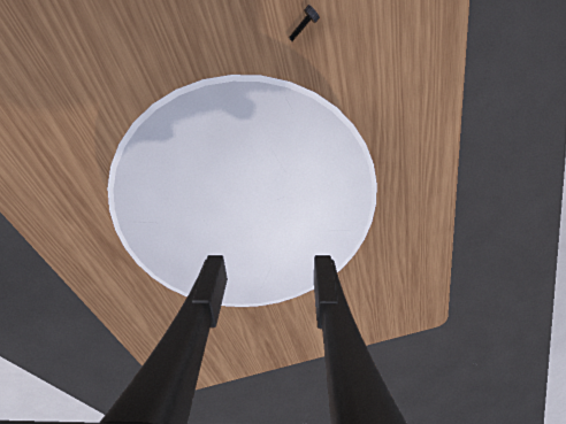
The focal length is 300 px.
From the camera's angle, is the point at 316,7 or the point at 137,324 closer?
the point at 316,7

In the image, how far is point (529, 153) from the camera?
0.25m

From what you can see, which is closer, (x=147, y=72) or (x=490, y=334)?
(x=147, y=72)

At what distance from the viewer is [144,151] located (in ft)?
0.59

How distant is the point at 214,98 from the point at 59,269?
0.667ft

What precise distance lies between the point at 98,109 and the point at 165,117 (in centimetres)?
5.8

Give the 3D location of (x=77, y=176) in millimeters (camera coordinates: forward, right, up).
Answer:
(211, -145, 25)

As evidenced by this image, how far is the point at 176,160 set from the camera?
0.20 m

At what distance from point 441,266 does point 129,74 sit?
31.1 cm

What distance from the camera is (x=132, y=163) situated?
17.8 cm

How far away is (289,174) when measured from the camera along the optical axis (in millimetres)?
225

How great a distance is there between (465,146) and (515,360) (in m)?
0.36

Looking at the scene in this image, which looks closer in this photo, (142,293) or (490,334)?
(142,293)

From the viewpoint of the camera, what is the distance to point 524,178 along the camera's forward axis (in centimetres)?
25.9

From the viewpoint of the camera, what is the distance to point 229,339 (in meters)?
0.32

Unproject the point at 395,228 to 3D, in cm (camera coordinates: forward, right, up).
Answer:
(26.9, 10.0, -1.4)

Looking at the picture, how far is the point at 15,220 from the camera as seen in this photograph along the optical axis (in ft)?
0.73
